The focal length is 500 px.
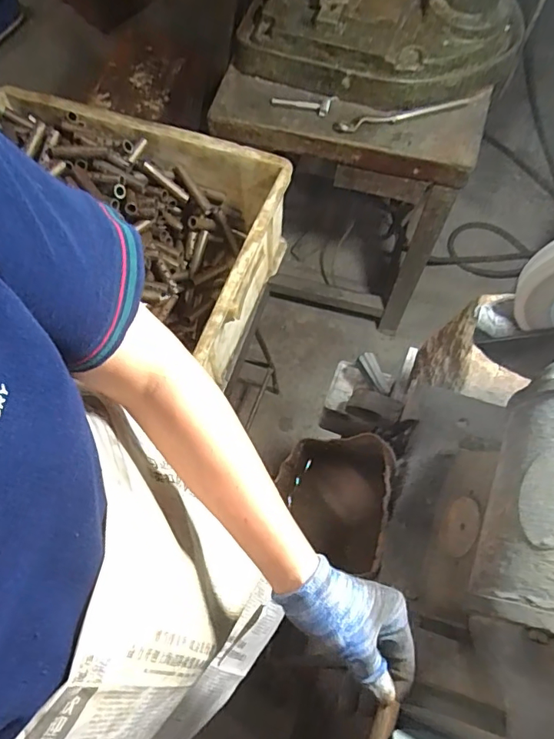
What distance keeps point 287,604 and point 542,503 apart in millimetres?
198

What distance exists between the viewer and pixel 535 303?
1.645 ft

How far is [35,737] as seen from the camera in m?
0.238

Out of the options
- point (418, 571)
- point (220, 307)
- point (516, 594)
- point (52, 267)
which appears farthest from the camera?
point (220, 307)

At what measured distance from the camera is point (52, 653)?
0.245 m

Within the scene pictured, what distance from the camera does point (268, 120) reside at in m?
1.029

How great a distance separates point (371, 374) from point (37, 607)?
1.797ft

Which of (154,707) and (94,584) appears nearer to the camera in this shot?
(94,584)

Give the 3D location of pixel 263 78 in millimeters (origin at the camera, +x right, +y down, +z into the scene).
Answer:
(-36, -572, 1078)

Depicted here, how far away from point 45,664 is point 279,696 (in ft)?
3.181

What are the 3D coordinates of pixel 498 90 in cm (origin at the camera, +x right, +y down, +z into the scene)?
(49.7, -62.6, 128.0)

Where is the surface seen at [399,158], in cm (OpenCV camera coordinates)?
(22.2, -38.4, 101.2)

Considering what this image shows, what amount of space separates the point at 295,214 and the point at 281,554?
1.670 m

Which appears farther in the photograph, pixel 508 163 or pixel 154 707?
pixel 508 163

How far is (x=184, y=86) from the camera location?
52.98 inches

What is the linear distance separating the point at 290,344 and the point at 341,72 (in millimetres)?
715

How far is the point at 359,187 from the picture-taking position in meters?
1.129

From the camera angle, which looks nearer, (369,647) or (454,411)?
(369,647)

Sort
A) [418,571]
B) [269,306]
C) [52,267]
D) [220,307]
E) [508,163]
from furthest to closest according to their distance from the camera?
[508,163] > [269,306] > [220,307] > [418,571] > [52,267]

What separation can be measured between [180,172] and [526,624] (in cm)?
70.2

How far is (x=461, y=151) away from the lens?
3.257 feet

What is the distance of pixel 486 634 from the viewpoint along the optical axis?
0.354 m

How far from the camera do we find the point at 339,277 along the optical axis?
166.6 centimetres
